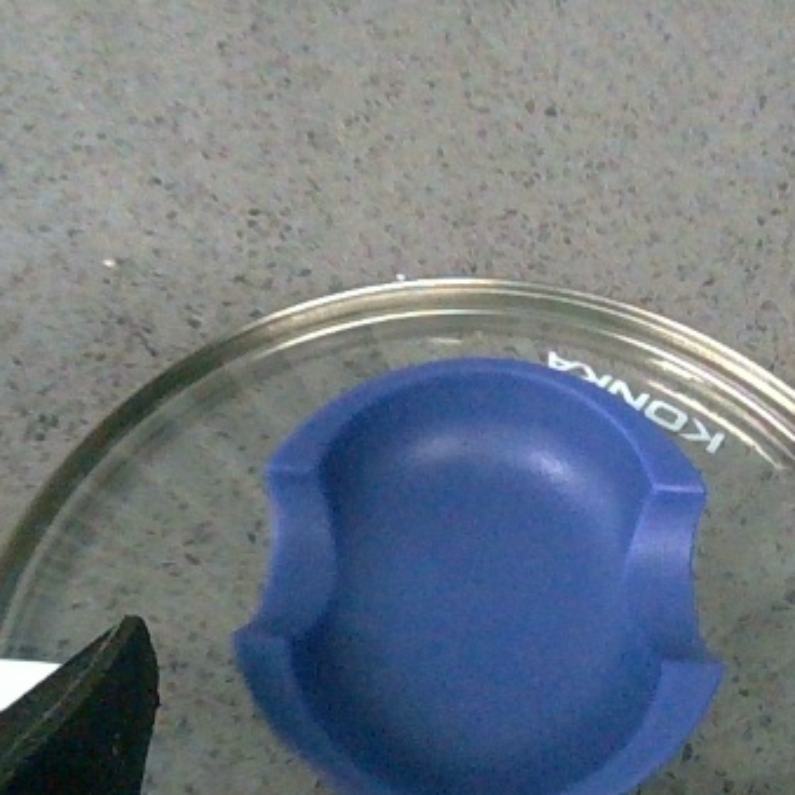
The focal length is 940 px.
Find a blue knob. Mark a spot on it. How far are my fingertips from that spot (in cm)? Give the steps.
Where the fingertips would meet: pixel (518, 656), depth ≈ 10.2 cm
Blue knob: pixel (477, 599), depth ≈ 11.3 cm
Forward = object depth - fingertip depth = 11.3 - 10.2 = 1.1 cm
Right of the fingertips ≈ -0.4 cm
Down from the fingertips ≈ -0.5 cm
Total distance = sqrt(forward^2 + right^2 + down^2) = sqrt(1.1^2 + (-0.4)^2 + (-0.5)^2) = 1.3 cm
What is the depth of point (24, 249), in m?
0.213
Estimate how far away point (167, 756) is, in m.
0.146
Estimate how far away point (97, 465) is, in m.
0.175
